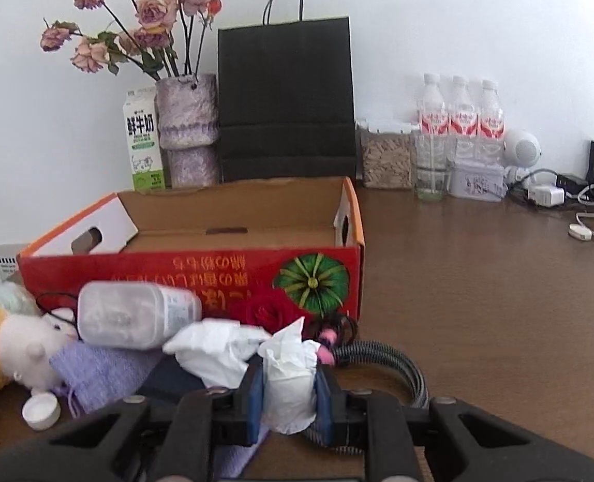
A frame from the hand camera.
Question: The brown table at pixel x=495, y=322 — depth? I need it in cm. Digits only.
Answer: 30.5

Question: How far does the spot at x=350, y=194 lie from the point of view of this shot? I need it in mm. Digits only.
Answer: 424

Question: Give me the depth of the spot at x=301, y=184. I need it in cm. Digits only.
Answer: 50.5

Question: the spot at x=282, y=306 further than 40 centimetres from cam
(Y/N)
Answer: N

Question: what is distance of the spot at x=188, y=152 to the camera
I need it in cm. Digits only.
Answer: 76.1

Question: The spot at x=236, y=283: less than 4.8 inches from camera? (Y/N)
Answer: N

